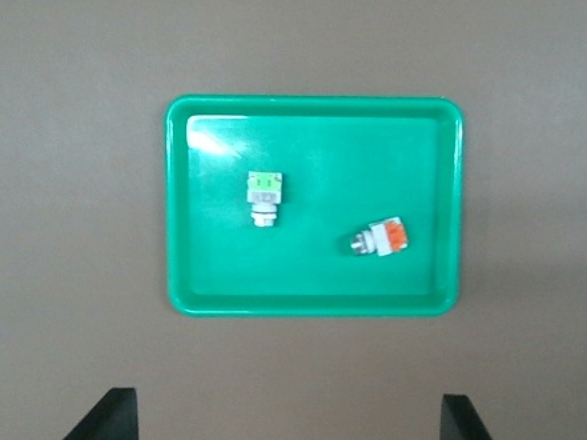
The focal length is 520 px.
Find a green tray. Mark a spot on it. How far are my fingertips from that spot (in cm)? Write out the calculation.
Where the fingertips would meet: at (290, 423), depth ~ 16.4 cm
Green tray: at (361, 162), depth ~ 61.2 cm
Forward = object depth - fingertip depth = 61.2 - 16.4 = 44.8 cm
Right of the fingertips ~ 5.6 cm
Down from the fingertips ~ -14.1 cm
Total distance = sqrt(forward**2 + right**2 + down**2) = sqrt(44.8**2 + 5.6**2 + (-14.1)**2) = 47.3 cm
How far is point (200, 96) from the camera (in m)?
0.570
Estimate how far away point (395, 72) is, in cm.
60.2
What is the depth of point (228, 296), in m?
0.624
